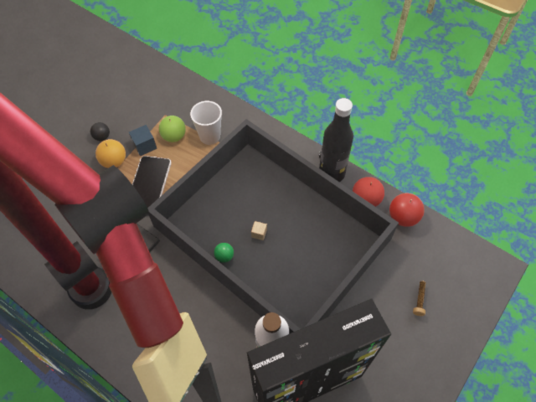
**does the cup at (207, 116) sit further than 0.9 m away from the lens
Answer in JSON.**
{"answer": true}

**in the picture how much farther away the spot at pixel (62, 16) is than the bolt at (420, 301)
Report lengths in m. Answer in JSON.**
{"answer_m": 0.428}

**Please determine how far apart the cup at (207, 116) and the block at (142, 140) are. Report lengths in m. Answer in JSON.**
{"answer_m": 0.155}

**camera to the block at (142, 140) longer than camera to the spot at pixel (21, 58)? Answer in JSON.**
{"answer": false}

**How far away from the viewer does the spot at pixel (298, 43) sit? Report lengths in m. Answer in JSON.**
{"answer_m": 2.491}

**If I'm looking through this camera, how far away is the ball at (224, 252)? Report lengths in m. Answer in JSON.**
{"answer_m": 1.039}

